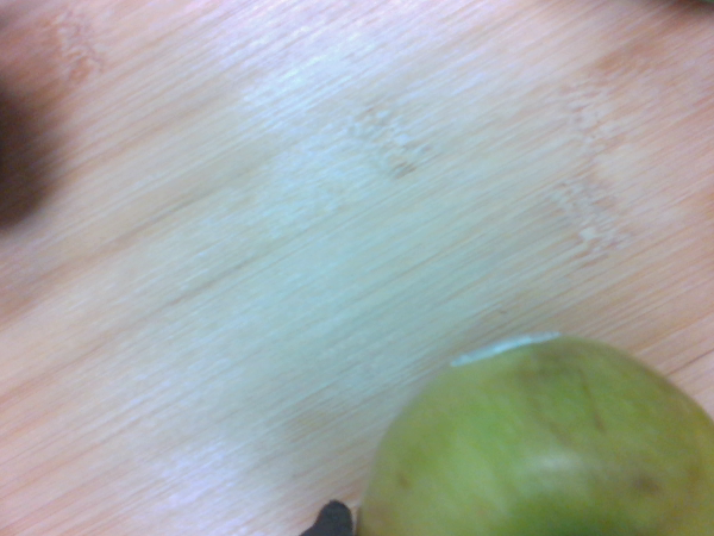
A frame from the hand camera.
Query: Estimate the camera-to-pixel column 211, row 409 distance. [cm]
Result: Approx. 17.0 cm
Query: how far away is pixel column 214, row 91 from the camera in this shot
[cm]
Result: Approx. 17.1 cm
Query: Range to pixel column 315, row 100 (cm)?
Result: Approx. 17.0 cm
